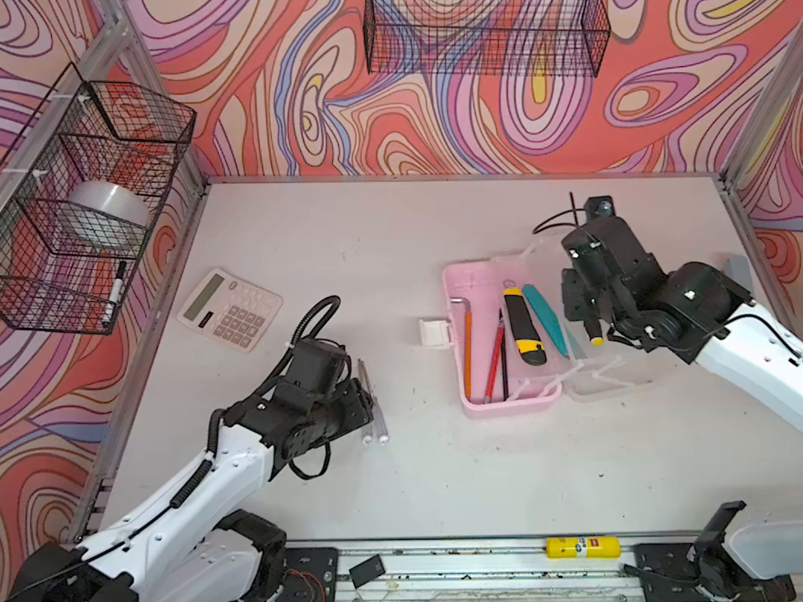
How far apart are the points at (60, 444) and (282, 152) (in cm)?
66.6
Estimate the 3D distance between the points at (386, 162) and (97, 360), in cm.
66.6
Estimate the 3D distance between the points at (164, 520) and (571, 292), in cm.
47.2
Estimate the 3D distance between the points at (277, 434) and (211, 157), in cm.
82.4
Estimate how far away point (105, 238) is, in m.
0.741
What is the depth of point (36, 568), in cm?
41.3
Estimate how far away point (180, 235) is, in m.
1.194
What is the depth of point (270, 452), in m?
0.570
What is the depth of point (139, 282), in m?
1.048
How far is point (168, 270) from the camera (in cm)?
113.8
